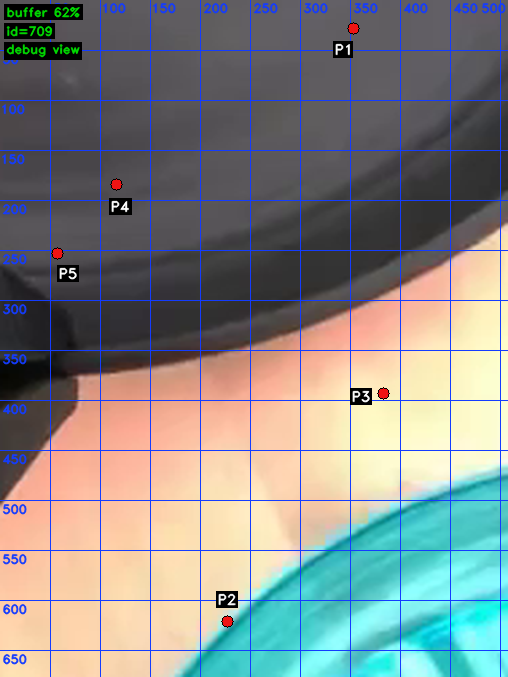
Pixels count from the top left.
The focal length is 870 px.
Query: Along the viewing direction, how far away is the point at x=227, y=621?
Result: Depth: 0.134 m.
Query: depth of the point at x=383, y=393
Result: Roughly 0.142 m from the viewpoint.
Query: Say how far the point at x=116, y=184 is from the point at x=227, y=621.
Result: Roughly 0.068 m in a straight line.
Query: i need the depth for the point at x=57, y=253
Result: Somewhere near 0.130 m.
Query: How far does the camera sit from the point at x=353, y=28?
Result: The camera is 0.135 m from the point at x=353, y=28.
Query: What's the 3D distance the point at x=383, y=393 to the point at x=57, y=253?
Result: roughly 0.056 m
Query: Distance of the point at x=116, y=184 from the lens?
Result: Roughly 0.132 m from the viewpoint.
